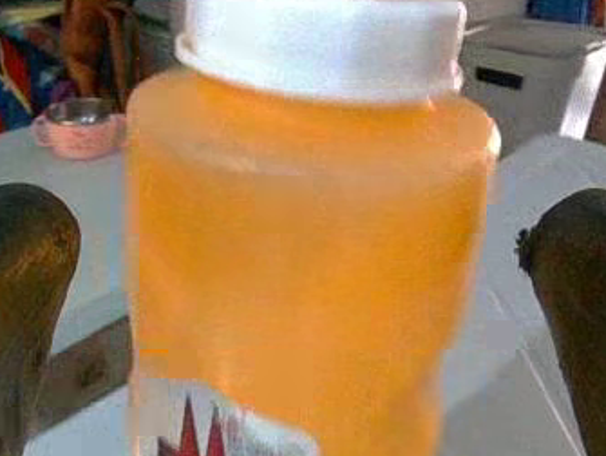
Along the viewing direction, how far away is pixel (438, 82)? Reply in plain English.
Its depth is about 3.6 inches.
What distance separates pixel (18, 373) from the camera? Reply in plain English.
That's 3.1 inches.
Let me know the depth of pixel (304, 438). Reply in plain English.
Its depth is about 4.4 inches.
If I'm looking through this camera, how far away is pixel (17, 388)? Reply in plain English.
3.1 inches from the camera.
